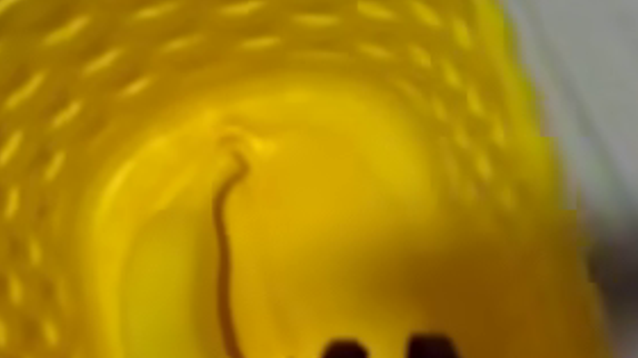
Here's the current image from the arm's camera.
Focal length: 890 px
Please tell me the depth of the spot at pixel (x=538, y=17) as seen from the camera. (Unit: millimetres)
The distance between the lens and the spot at pixel (x=538, y=17) is 306 mm.
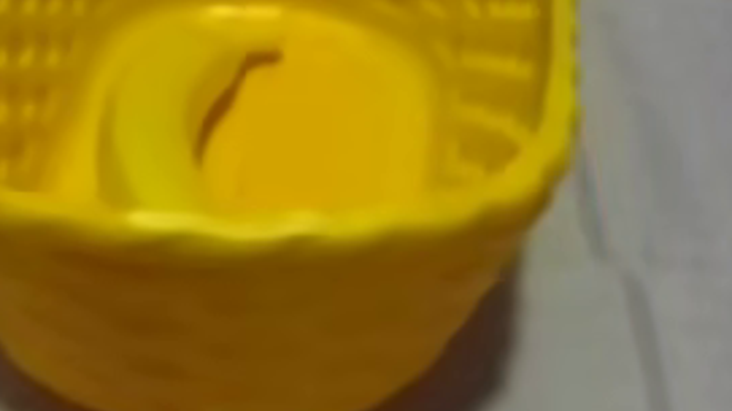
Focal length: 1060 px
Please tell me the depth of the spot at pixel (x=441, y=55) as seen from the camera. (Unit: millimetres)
The distance between the lens and the spot at pixel (x=441, y=55) is 393 mm.
